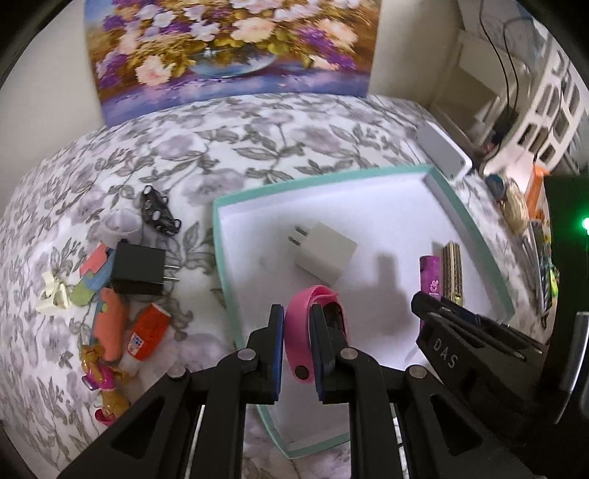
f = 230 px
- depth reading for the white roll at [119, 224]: 197mm
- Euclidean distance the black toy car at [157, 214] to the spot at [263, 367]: 187mm
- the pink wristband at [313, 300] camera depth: 120mm
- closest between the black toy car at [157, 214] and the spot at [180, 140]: the black toy car at [157, 214]
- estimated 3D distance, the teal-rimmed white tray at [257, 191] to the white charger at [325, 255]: 92mm
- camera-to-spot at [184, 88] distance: 322mm
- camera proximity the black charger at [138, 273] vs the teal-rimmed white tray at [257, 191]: the black charger
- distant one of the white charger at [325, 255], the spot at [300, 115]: the spot at [300, 115]
